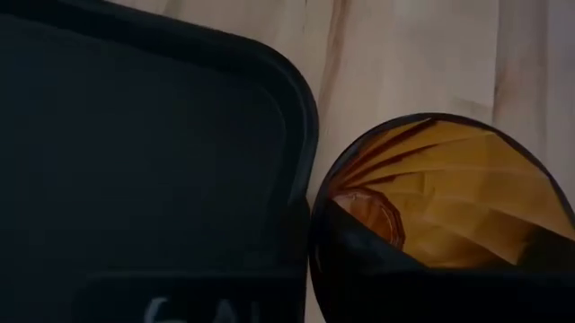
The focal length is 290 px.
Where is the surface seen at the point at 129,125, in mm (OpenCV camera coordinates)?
(-109, -26, 196)

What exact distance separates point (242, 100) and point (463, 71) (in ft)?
0.56

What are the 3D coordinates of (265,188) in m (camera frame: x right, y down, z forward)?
(-0.016, 0.016, 0.186)

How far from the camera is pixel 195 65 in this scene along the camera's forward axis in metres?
0.20

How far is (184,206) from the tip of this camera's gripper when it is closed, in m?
0.11

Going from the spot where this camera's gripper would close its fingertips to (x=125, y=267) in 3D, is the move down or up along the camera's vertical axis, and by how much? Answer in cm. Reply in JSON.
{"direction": "down", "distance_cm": 4.4}

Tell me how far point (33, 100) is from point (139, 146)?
0.08 metres

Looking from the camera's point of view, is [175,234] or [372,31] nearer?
[175,234]

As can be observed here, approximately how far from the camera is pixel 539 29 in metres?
0.24

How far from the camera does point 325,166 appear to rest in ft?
0.66

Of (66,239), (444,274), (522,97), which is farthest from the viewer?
(522,97)

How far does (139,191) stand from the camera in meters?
0.19

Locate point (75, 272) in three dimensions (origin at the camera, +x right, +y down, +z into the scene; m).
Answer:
(-0.130, 0.066, 0.174)

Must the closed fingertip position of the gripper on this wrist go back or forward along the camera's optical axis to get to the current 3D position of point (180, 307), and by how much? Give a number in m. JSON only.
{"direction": "back", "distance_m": 0.074}

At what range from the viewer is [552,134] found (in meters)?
0.22

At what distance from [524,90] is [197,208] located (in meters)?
0.26

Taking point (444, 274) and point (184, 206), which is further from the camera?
point (184, 206)

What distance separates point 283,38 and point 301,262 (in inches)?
7.80

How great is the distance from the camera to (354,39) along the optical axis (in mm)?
225

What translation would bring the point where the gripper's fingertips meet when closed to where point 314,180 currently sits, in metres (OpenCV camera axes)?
(0.006, -0.008, 0.087)

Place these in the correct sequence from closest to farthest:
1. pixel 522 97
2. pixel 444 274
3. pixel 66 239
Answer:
1. pixel 444 274
2. pixel 66 239
3. pixel 522 97

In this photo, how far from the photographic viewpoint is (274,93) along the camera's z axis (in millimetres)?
201

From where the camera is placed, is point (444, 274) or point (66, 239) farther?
point (66, 239)

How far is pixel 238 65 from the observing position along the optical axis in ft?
0.66

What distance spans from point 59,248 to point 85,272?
2.2 cm

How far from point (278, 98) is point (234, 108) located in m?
0.03

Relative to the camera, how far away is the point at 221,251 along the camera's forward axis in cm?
17.8
